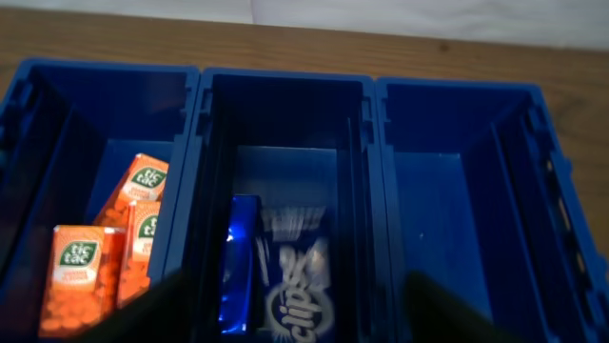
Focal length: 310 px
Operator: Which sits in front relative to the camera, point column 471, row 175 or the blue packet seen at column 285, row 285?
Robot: blue packet seen at column 285, row 285
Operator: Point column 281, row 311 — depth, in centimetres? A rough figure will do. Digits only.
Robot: 18
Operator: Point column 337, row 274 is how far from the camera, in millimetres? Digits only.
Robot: 199
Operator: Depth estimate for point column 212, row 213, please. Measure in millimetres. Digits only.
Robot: 176
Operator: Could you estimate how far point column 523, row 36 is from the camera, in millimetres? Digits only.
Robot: 304
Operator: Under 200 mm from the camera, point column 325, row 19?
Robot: no
